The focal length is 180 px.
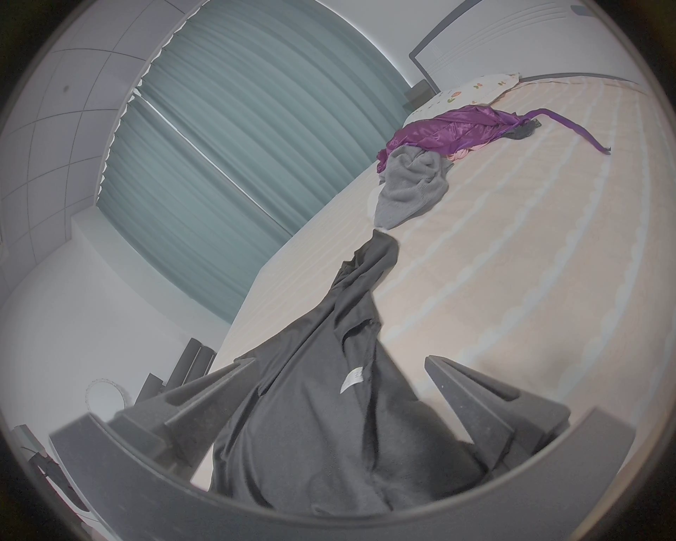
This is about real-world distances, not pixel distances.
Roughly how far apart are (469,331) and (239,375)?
0.19 metres

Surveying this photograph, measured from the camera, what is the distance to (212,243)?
1.69 meters

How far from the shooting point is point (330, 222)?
0.80 metres

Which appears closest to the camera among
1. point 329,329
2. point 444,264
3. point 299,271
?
point 444,264

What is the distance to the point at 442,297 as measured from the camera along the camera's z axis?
196mm

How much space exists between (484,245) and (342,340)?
0.745ft

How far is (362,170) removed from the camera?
1430mm

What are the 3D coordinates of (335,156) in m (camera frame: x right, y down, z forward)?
(-0.022, -0.942, 1.358)

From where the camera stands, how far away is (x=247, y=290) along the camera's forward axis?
202.6 cm

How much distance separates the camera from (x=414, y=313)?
0.21 meters

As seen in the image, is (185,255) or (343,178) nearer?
(343,178)

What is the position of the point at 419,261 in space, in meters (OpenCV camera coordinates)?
(0.123, -0.014, 0.260)

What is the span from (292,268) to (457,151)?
2.250 ft

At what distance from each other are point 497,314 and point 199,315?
2.78 meters

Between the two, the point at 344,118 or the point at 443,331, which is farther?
the point at 344,118

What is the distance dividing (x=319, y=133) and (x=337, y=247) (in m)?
1.26

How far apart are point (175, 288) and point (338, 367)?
8.867 feet

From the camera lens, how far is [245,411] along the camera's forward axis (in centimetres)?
29.1

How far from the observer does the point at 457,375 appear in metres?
0.07

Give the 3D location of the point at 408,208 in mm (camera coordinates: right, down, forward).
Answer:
(140, -122, 334)

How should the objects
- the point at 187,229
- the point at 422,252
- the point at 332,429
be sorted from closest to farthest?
the point at 332,429
the point at 422,252
the point at 187,229

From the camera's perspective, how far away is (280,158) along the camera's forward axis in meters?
1.33

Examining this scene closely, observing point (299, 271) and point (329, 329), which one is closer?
point (329, 329)
